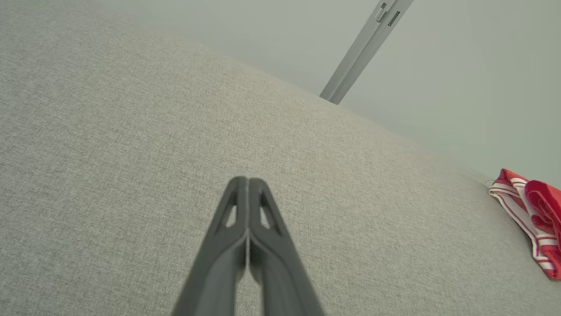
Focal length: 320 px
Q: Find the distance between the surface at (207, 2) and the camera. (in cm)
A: 68.6 cm
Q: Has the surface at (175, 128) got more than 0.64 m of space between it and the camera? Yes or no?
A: no
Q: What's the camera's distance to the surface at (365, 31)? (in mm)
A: 748 mm
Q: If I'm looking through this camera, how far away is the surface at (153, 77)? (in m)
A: 0.304 m
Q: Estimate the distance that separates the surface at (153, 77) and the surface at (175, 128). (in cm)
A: 7.8 cm
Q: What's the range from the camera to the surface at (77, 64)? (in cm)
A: 26.5 cm
